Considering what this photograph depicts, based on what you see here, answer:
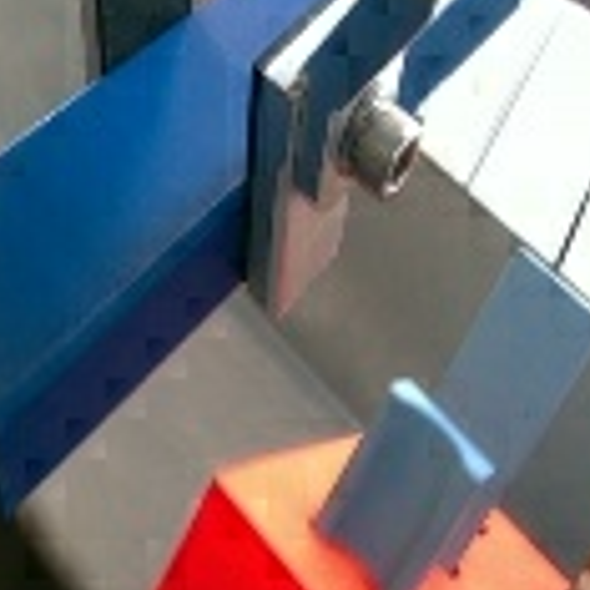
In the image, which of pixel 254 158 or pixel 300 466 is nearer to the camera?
pixel 254 158

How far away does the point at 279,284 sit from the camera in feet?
0.45

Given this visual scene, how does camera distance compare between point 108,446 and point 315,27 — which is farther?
point 108,446

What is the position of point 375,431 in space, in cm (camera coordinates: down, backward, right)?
(3.6, -28.4, 2.8)

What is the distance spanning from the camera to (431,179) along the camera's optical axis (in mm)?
602

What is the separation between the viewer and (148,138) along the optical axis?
0.13 meters

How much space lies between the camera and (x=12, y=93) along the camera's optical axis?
0.47 meters

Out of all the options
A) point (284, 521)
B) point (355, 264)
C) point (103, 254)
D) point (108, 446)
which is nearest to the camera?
point (103, 254)

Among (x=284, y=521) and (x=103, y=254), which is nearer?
(x=103, y=254)

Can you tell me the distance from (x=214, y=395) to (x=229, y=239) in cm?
33.3

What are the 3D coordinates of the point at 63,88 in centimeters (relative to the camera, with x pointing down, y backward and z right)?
(-10.4, -51.2, -15.4)

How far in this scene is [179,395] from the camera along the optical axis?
429mm

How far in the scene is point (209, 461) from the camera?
1.304 feet

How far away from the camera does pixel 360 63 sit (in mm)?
118

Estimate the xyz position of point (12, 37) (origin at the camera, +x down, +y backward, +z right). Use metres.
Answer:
(-0.121, -0.474, -0.175)

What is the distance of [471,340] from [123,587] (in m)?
0.16

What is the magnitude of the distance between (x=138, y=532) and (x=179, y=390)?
125 millimetres

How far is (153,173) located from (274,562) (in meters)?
0.16

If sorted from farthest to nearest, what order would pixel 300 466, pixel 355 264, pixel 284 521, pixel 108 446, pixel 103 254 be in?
pixel 355 264 → pixel 108 446 → pixel 300 466 → pixel 284 521 → pixel 103 254

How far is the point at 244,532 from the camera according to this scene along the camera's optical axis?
26.8cm

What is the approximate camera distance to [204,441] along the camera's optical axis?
41.1 cm

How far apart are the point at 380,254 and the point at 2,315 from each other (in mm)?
505

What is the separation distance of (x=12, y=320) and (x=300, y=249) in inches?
1.95
